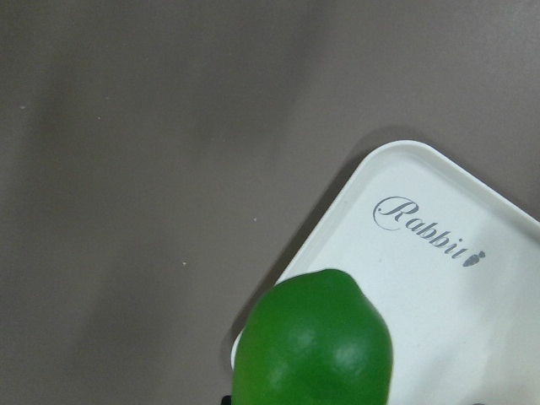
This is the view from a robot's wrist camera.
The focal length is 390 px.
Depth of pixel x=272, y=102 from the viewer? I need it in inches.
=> Around 10.6 inches.
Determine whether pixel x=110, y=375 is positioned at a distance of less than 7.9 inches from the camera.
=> No.
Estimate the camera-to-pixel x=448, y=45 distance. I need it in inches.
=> Around 10.2 inches.
